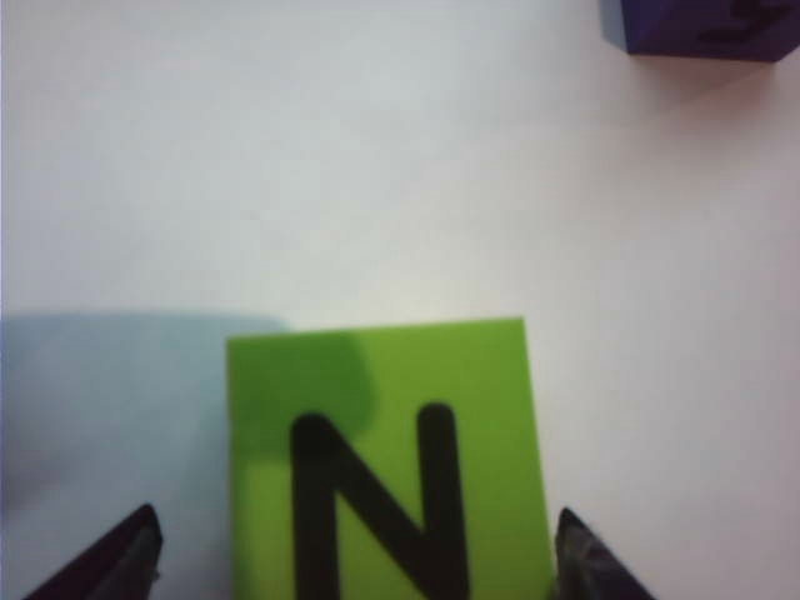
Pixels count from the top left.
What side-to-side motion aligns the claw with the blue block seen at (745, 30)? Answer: right: 100 mm
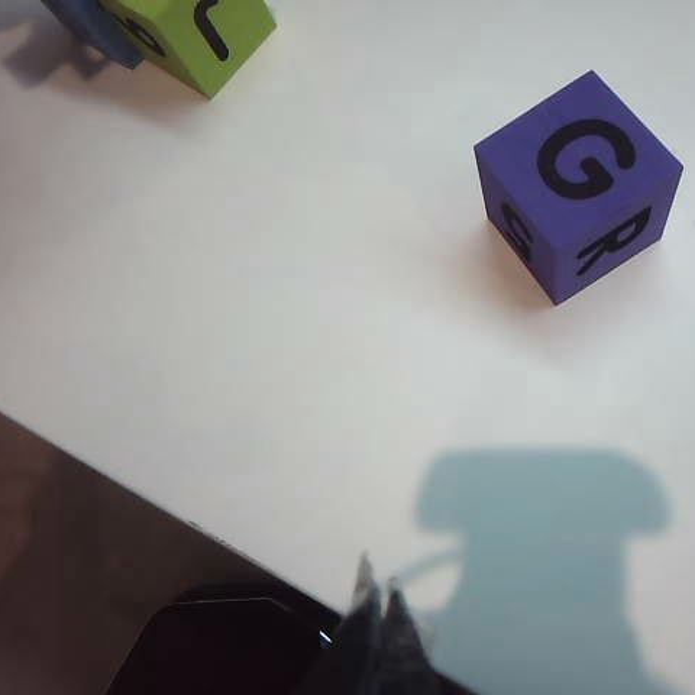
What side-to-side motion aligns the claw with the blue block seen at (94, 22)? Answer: left: 158 mm
